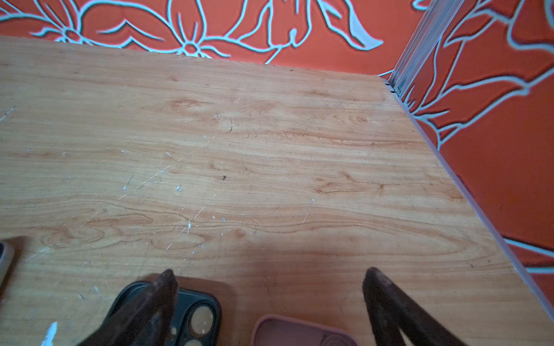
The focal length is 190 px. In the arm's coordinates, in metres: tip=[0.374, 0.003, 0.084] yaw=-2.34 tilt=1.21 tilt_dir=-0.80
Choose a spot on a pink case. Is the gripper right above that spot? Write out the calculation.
Pink case: pixel (299, 332)
Where the gripper would land: (265, 307)
Error right in the picture ≈ 0.025 m
Error up in the picture ≈ -0.013 m
Picture right, in the arm's axes = (cos(yaw), sin(yaw)) = (cos(-2.34), sin(-2.34)) = (-0.696, -0.718)
Picture up, in the arm's axes = (-sin(yaw), cos(yaw)) = (0.718, -0.696)
Move = error right × picture right + error up × picture up = 0.025 × (-0.696, -0.718) + (-0.013) × (0.718, -0.696) = (-0.027, -0.009) m
Goal = tip + move = (0.374, 0.003) + (-0.027, -0.009) = (0.347, -0.006) m
Length of the move = √((-0.027)² + (-0.009)²) = 0.028 m
Lined up (within 0.02 m)? 0.028 ≥ 0.02, so no
